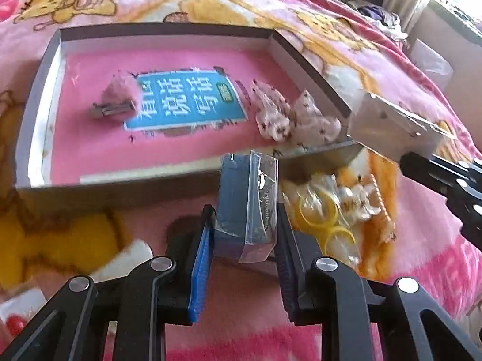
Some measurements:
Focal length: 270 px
Input: Moving the blue card toward the tray seen at (35, 131): is that a move to the left or to the right in this view?
Output: left
Input: Is the width of the blue card smaller than 1 cm?
Output: no
Input: in this photo, which way does the tray seen at (35, 131) have to slide to end up at the clip: right or left?
Output: right
Input: To place the blue card at the tray seen at (35, 131), would a person move it down or up in the picture?
Output: up
Input: The blue card is staying where it is; to get the tray seen at (35, 131) there, must it go farther from the camera or closer to it?
Output: closer
Input: If the robot picked up the blue card, which way would it have to carry it in the image to reach the clip, down or up?
Output: up
